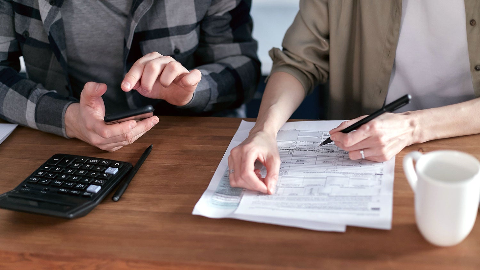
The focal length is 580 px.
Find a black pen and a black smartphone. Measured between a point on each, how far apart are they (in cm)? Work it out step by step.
Black pen: pixel (375, 115), depth ≈ 80.9 cm
Black smartphone: pixel (130, 115), depth ≈ 86.8 cm
Difference across the image ≈ 35.2 cm
Depth difference = 86.8 − 80.9 = 5.9 cm
Straight-line distance = √(difference across the image² + depth difference²) = √(35.2² + 5.9²) = 35.7 cm
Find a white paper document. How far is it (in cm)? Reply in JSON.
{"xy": [308, 185], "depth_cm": 78.6}
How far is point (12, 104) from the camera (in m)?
1.05
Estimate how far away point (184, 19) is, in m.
1.14
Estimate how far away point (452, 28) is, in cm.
95.2
